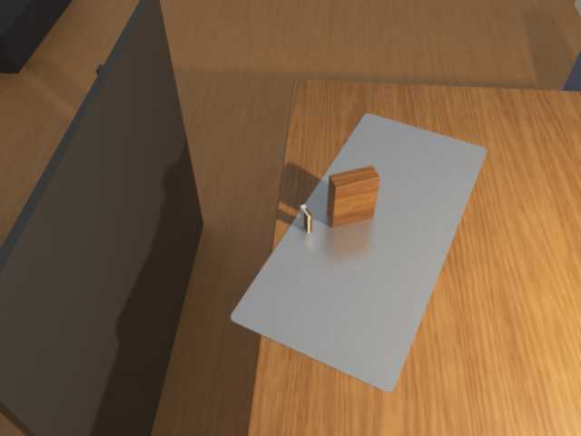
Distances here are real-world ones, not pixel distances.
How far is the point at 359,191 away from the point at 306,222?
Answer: approximately 128 millimetres
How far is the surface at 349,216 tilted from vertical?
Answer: approximately 0 degrees
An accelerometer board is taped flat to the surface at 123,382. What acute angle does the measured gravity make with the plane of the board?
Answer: approximately 0 degrees
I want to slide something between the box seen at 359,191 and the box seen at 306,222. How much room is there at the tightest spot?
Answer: approximately 45 millimetres
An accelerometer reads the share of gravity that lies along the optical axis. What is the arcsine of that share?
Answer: approximately 49 degrees
